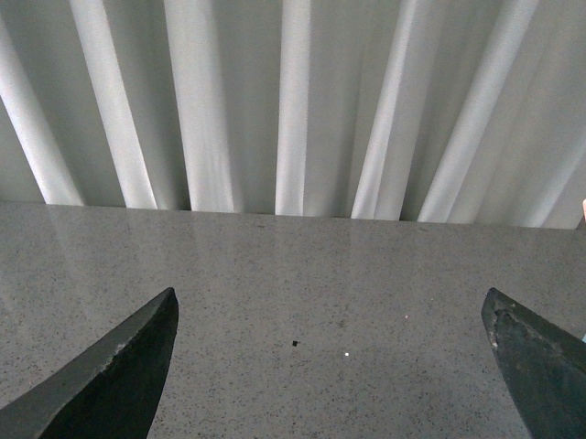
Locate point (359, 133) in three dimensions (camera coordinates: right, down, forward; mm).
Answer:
(109, -150, 603)

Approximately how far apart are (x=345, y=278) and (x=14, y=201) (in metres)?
0.643

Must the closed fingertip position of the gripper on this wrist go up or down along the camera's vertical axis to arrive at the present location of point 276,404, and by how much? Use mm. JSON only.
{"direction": "down", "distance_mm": 155}

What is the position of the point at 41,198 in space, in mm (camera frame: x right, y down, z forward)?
(-477, -49, 687)

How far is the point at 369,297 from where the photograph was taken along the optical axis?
489 millimetres

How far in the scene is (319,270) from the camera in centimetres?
53.8

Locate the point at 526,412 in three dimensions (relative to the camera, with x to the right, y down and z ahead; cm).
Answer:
(5.4, 4.4, 8.5)

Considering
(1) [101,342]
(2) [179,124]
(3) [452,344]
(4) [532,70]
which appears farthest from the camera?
(2) [179,124]

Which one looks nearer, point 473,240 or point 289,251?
point 289,251

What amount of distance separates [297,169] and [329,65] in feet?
0.555

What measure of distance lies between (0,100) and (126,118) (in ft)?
0.685

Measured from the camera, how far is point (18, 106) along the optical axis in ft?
1.839

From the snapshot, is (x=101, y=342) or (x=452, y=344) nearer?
(x=101, y=342)

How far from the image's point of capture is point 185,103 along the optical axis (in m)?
0.550

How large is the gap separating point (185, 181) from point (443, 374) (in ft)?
1.744

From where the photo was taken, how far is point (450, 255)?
57.9 centimetres

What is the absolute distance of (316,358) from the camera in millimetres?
403

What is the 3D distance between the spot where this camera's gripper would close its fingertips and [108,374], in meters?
0.056

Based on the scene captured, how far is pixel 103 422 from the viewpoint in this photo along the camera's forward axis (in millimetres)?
67

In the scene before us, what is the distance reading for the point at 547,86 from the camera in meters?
0.529

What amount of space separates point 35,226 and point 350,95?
56.9 cm

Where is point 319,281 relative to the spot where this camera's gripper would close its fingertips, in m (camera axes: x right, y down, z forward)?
(0.028, 0.058, 0.414)

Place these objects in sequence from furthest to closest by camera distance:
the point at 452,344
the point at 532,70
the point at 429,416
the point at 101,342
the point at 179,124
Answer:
the point at 179,124 > the point at 532,70 > the point at 452,344 > the point at 429,416 > the point at 101,342

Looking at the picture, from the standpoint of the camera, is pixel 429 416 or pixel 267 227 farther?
pixel 267 227

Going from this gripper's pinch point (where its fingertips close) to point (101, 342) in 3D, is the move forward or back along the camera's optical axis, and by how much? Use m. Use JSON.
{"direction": "back", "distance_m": 0.027}

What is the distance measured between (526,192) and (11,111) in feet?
2.843

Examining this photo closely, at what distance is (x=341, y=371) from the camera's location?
15.38 inches
